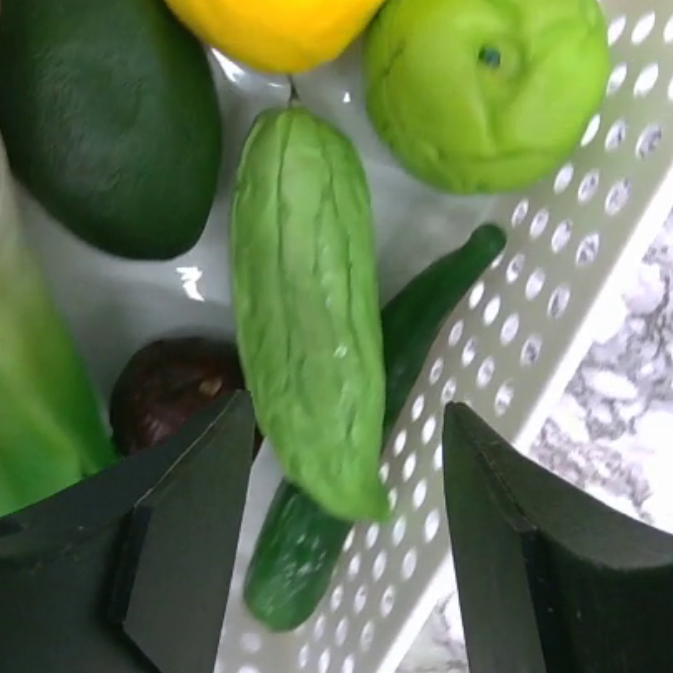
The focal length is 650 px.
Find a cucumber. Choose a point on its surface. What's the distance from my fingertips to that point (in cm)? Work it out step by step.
Where the fingertips would meet: pixel (342, 417), depth ≈ 14.9 cm
Cucumber: pixel (301, 240), depth ≈ 17.7 cm
Forward = object depth - fingertip depth = 17.7 - 14.9 = 2.8 cm
Right of the fingertips ≈ -1.2 cm
Down from the fingertips ≈ -4.5 cm
Total distance = sqrt(forward^2 + right^2 + down^2) = sqrt(2.8^2 + (-1.2)^2 + (-4.5)^2) = 5.4 cm
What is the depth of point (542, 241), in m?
0.186
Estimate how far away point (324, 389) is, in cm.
18.6
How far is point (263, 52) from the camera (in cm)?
16.0
